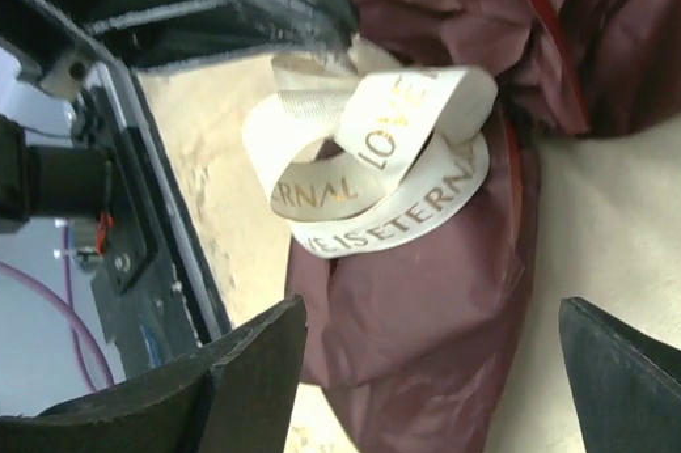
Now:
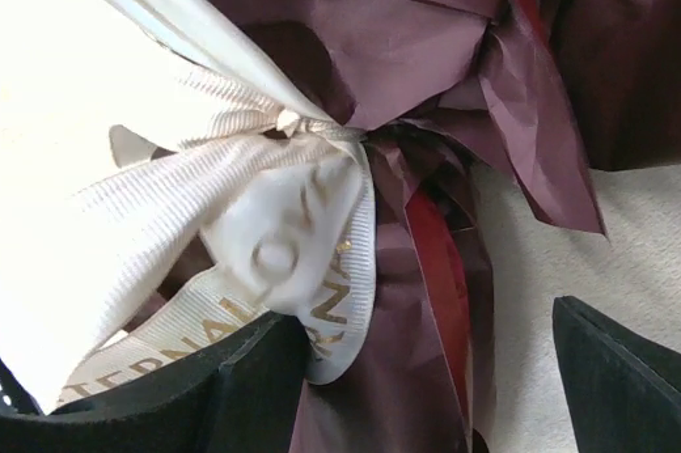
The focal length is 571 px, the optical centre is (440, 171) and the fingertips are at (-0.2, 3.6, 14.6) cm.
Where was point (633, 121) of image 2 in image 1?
[639, 99]
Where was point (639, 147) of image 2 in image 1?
[642, 113]
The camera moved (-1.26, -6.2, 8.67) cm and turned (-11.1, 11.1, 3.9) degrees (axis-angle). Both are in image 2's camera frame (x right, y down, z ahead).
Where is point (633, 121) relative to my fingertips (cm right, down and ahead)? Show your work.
Match in image 1: (639, 99)
Lens distortion: small
Corrected for the turn = (639, 99) rotated by (11.1, -11.1, -3.9) degrees = (518, -22)
Parallax in y = -22 - 121 = -143 px
Pixels from centre = -22 - 171 = -193 px
Depth = (focal length · move down - pixels from centre · move ahead) / parallax = (571 · (-6.2) - (-193) · 8.67) / (-143) = (-3540.2 - (-1673.31)) / (-143) = -1866.89 / (-143) = 13.1 cm
Right of the camera = (x - centre x) · depth / focal length = (633 - 440) · 13.1 / 571 = 4.4 cm
Down from the camera = (y - centre y) · depth / focal length = (121 - 171) · 13.1 / 571 = -1.1 cm
Offset = (right, down, depth) - fingertips = (4.4, -1.1, 13.1) - (-0.2, 3.6, 14.6) = (4.6, -4.7, -1.5) cm
If I closed now, would that point be between the fingertips? no
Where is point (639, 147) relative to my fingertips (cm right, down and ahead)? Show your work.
Match in image 1: (642, 113)
Lens distortion: small
Corrected for the turn = (642, 113) rotated by (11.1, -11.1, -3.9) degrees = (521, -7)
Parallax in y = -7 - 147 = -154 px
Pixels from centre = -7 - 171 = -178 px
Depth = (focal length · move down - pixels from centre · move ahead) / parallax = (571 · (-6.2) - (-178) · 8.67) / (-154) = (-3540.2 - (-1543.26)) / (-154) = -1996.94 / (-154) = 13.0 cm
Right of the camera = (x - centre x) · depth / focal length = (639 - 440) · 13.0 / 571 = 4.5 cm
Down from the camera = (y - centre y) · depth / focal length = (147 - 171) · 13.0 / 571 = -0.5 cm
Offset = (right, down, depth) - fingertips = (4.5, -0.5, 13.0) - (-0.2, 3.6, 14.6) = (4.7, -4.1, -1.6) cm
If I closed now, would that point be between the fingertips? no
